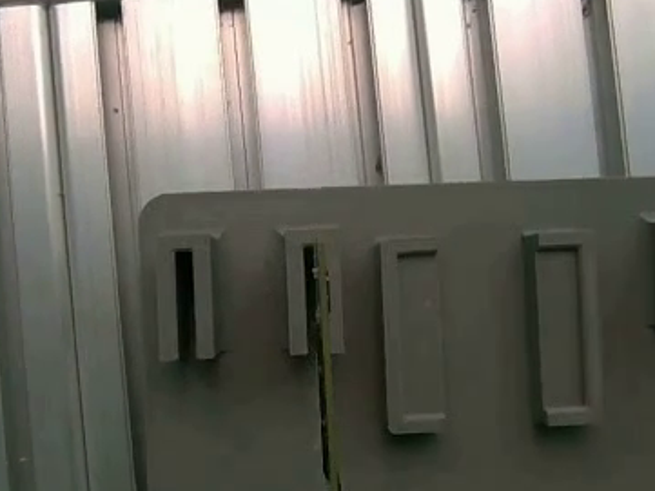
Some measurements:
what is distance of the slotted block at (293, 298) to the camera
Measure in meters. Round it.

The slotted block at (293, 298) sits about 0.21 meters away.

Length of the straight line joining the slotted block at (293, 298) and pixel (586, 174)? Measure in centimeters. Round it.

11 centimeters or so.

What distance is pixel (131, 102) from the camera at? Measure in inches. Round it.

Roughly 9 inches.

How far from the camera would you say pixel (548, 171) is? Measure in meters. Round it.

Around 0.24 meters.

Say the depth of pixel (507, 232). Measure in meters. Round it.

0.23 meters.

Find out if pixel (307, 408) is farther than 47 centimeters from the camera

No

